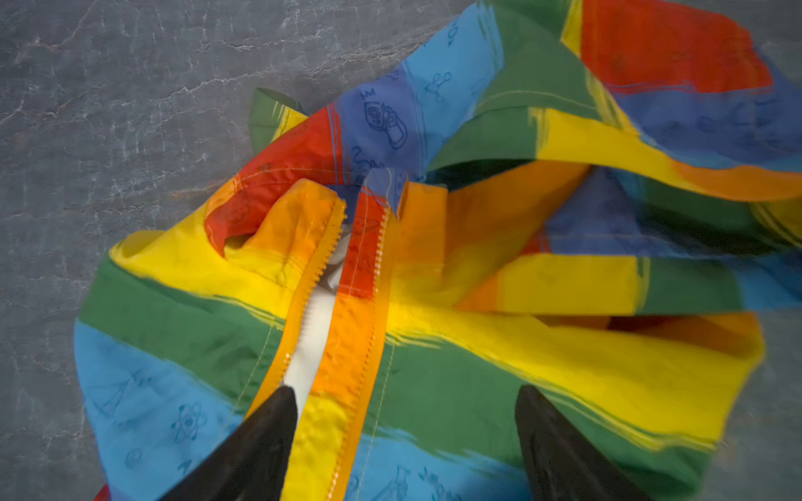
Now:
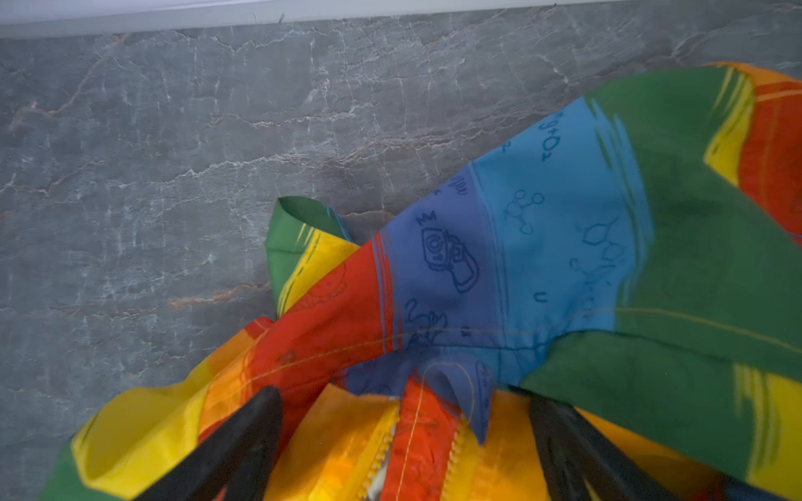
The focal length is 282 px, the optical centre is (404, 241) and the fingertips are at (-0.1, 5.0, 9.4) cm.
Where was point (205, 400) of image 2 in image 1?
[209, 204]
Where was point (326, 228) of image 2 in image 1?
[293, 108]
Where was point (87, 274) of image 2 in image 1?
[96, 179]
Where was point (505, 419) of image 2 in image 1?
[410, 199]
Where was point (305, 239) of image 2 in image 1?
[278, 114]
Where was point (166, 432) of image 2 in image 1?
[181, 227]
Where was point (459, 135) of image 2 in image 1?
[401, 48]
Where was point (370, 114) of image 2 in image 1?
[332, 35]
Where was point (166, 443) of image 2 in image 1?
[182, 233]
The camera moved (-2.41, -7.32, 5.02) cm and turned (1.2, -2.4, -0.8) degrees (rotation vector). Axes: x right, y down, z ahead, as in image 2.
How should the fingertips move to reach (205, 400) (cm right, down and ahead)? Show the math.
Same point in image 1: (209, 204)
Lens distortion: small
With the camera's turn undone = (209, 204) rotated by (-1.2, 2.4, 0.8) degrees = (227, 208)
Parallax in y = 208 − 400 = -192 px
Pixels from centre = 208 − 241 = -33 px
Depth = (focal length × move down − pixels from centre × move ahead) / parallax = (282 × (-7.32) − (-33) × 5.02) / (-192) = (-2064.24 − (-165.66)) / (-192) = -1898.58 / (-192) = 9.9 cm
Right of the camera ≈ -7.0 cm
Down from the camera ≈ 5.2 cm
Offset = (right, down, depth) − fingertips = (-7.0, 5.2, 9.9) − (-0.1, 5.0, 9.4) = (-6.9, 0.2, 0.5) cm
Between the fingers? no
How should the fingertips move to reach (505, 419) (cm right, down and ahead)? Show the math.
Same point in image 1: (410, 199)
Lens distortion: small
With the camera's turn undone = (410, 199) rotated by (-1.2, 2.4, 0.8) degrees = (422, 205)
Parallax in y = 205 − 419 = -214 px
Pixels from centre = 205 − 241 = -36 px
Depth = (focal length × move down − pixels from centre × move ahead) / parallax = (282 × (-7.32) − (-36) × 5.02) / (-214) = (-2064.24 − (-180.72)) / (-214) = -1883.52 / (-214) = 8.8 cm
Right of the camera ≈ 3.1 cm
Down from the camera ≈ 5.2 cm
Offset = (right, down, depth) − fingertips = (3.1, 5.2, 8.8) − (-0.1, 5.0, 9.4) = (3.2, 0.2, -0.6) cm
Between the fingers? maybe
